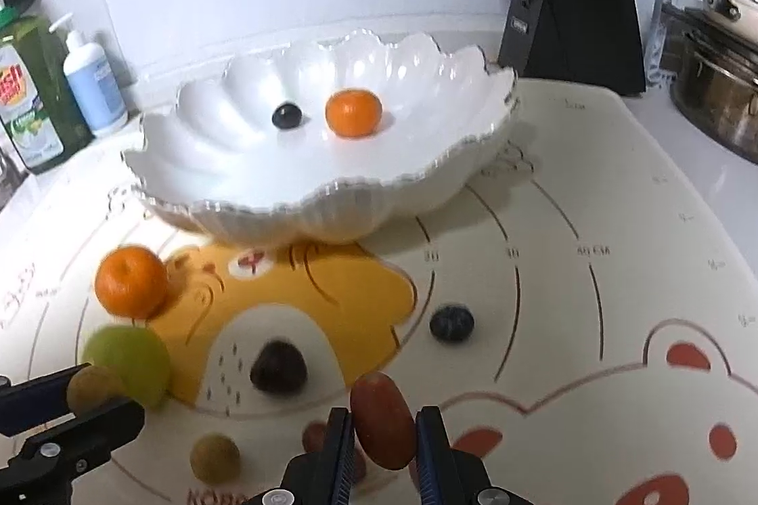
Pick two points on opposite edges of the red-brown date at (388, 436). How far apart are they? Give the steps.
Actual size ≈ 3.0 cm
Edge pixels: (368, 375), (399, 469)
Apparent size = √((399 − 368)² + (469 − 375)²) = 99 px
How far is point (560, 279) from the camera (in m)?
0.226
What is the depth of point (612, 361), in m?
0.190
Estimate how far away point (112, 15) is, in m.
0.359
